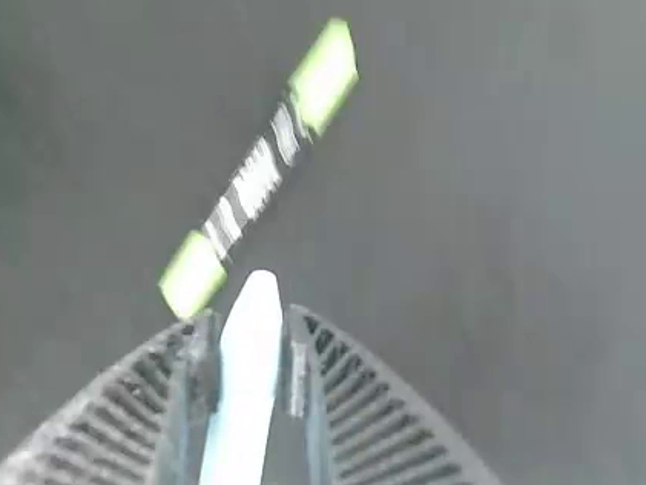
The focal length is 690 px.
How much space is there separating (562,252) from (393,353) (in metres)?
0.101

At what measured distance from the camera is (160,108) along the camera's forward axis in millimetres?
275

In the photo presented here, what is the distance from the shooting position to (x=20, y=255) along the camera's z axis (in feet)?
0.818

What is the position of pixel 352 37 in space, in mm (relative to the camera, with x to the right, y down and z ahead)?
(13, -92, 312)

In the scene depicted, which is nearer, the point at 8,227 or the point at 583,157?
the point at 8,227

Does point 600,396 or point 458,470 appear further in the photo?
point 600,396

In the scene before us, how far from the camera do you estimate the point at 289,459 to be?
0.273 m

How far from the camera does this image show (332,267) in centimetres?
29.3

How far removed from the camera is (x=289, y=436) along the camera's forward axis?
0.899 ft

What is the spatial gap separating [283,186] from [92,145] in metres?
0.078

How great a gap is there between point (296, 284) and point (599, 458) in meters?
0.164

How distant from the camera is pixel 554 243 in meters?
0.334

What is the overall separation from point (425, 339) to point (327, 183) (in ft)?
0.263

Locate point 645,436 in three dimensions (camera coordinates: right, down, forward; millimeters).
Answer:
(152, 92, 338)

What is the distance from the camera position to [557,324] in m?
0.329

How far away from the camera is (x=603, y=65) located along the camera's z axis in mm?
363

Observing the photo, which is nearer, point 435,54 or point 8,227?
point 8,227
